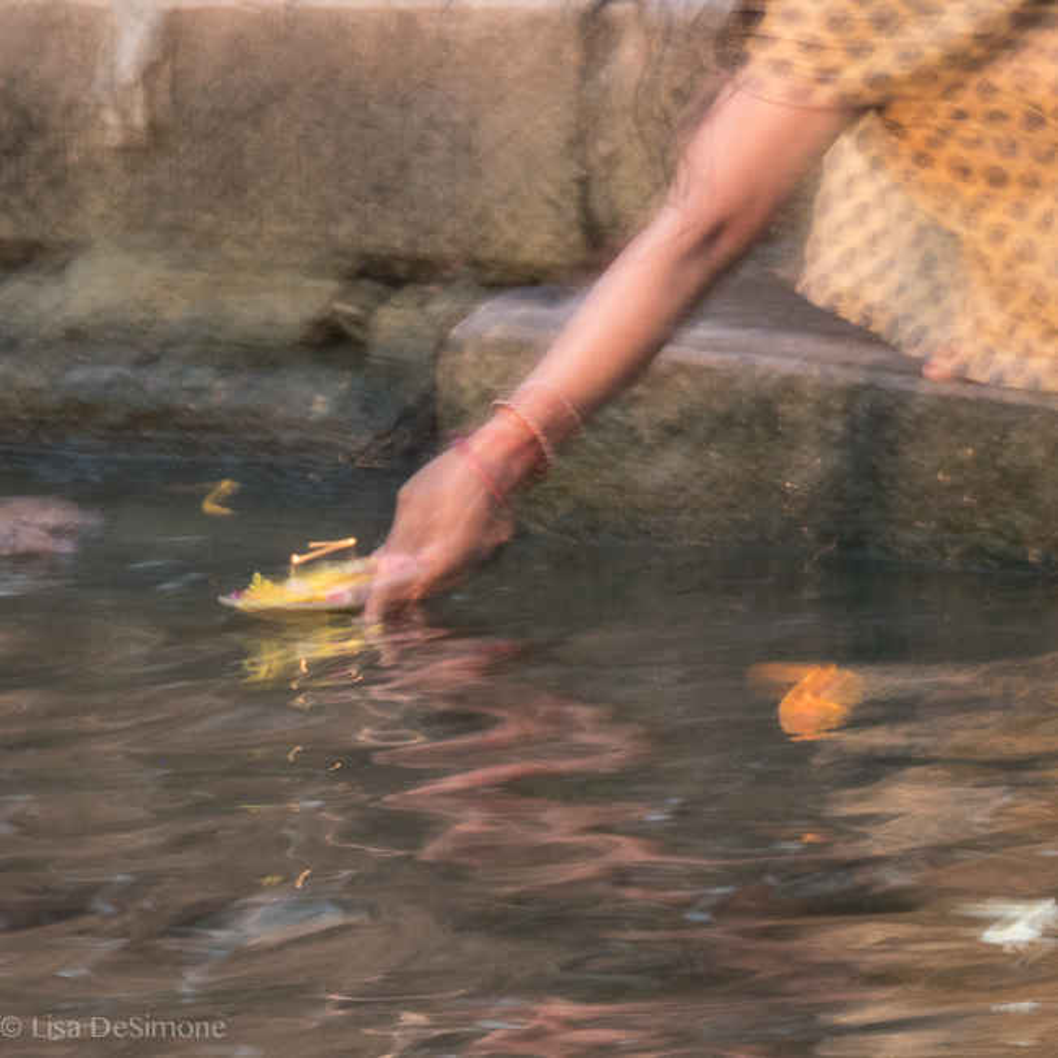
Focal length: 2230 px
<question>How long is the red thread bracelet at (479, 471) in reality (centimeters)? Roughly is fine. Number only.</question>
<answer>6</answer>
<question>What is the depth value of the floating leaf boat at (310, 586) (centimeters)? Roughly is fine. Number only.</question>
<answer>197</answer>
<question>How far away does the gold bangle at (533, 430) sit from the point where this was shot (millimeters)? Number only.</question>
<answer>1536</answer>
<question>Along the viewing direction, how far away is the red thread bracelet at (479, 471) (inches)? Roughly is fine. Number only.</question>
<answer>61</answer>
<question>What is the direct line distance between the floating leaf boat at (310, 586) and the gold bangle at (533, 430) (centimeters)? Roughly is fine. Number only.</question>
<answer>49</answer>
